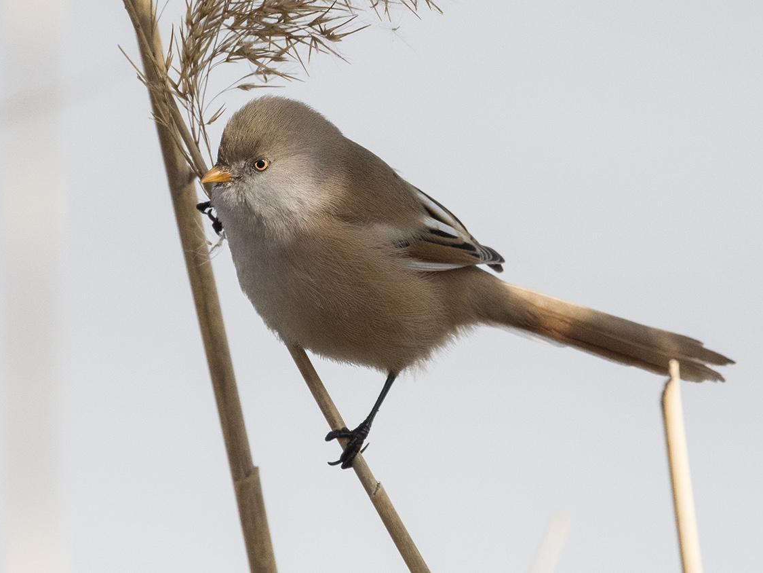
Estimate how far from the lens the bird at x=381, y=259 is.
Answer: approximately 0.308m
What depth would a depth sensor at the camera report for point x=598, y=339?
Answer: approximately 0.314m
Now find how far point x=368, y=318 is from the bird at x=381, y=259.
Answer: approximately 0.017m
Work out how far point x=349, y=301 is from the camera's viewpoint.
Answer: approximately 0.299m
Could you estimate how far point x=453, y=281 is from the camera?
Answer: approximately 0.327m
Measure the straight-line distance from point x=598, y=339 to point x=349, y=301.
Answer: approximately 0.071m
I'd like the distance from the camera to point x=368, y=318.
Answer: approximately 0.302m
